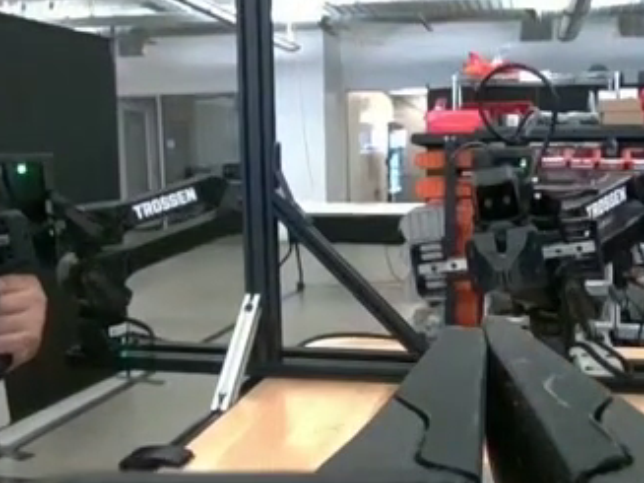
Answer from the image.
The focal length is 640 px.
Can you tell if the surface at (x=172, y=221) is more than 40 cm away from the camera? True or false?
True.
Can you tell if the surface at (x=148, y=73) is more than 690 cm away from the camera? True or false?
False.
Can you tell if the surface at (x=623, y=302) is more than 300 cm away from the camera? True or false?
False.
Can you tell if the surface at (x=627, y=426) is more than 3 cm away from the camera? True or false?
True.
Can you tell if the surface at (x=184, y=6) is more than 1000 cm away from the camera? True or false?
False.
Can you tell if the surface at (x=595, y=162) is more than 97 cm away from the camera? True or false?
True.
